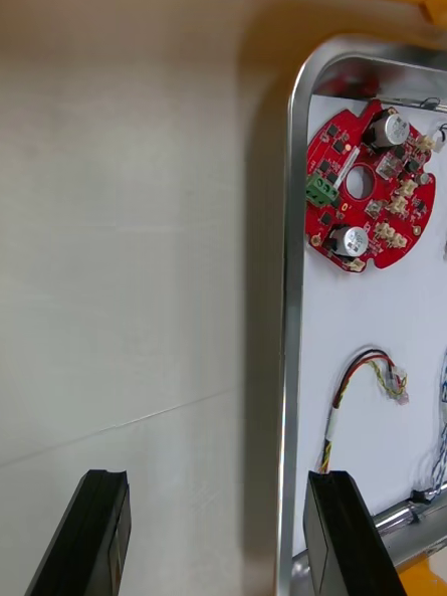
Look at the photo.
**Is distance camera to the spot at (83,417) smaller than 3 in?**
No

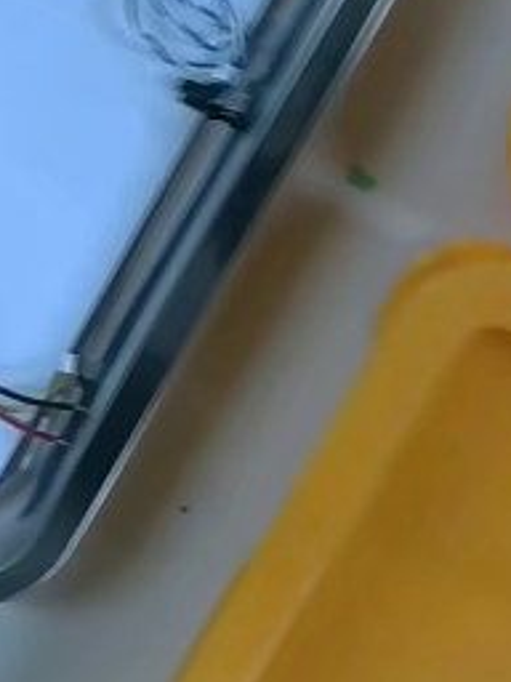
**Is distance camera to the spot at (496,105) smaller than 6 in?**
No

